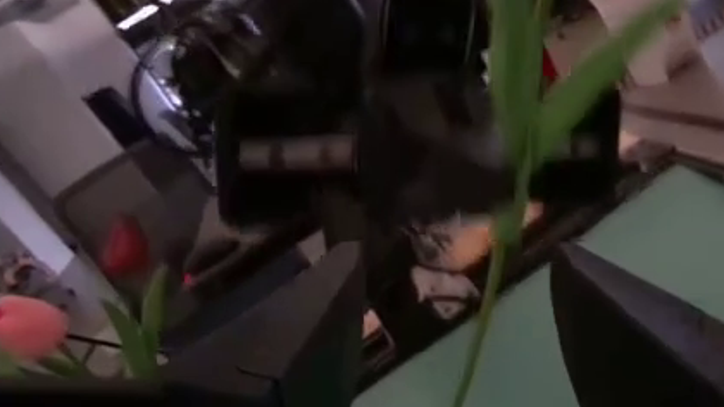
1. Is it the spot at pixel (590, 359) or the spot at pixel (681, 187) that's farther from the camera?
spot at pixel (681, 187)
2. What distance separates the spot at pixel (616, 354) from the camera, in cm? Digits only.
7.7
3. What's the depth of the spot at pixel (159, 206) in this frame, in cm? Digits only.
191.6
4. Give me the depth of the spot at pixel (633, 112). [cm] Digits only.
252.0
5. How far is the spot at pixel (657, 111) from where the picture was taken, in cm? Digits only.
241.7
